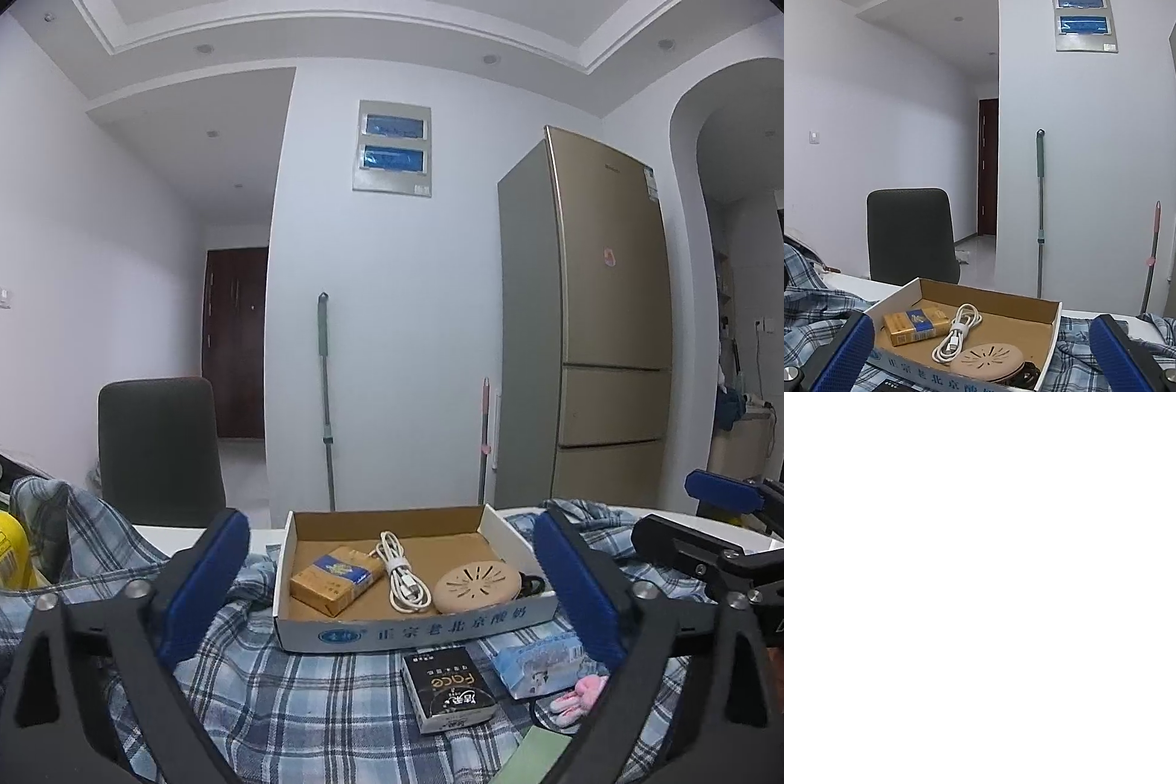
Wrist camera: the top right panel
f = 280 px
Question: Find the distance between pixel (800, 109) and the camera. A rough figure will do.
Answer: 157 cm

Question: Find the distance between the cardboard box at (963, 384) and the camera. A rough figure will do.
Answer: 22 cm

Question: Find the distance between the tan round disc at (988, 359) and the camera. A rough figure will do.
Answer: 26 cm

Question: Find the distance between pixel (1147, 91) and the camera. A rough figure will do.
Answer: 114 cm

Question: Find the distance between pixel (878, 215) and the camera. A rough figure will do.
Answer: 109 cm

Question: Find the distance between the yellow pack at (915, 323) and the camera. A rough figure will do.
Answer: 34 cm

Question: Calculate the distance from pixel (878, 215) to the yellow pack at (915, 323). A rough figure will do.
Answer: 82 cm

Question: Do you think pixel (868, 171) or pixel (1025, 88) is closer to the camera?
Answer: pixel (1025, 88)

